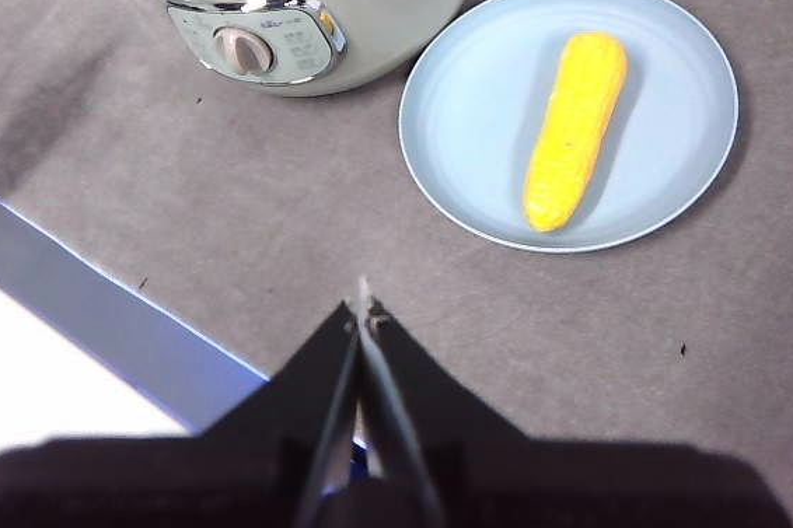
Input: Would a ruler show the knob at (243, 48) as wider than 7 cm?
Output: No
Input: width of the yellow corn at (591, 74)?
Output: 3.3 cm
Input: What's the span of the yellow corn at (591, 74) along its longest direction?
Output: 12.8 cm
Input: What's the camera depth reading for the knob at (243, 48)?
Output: 40.1 cm
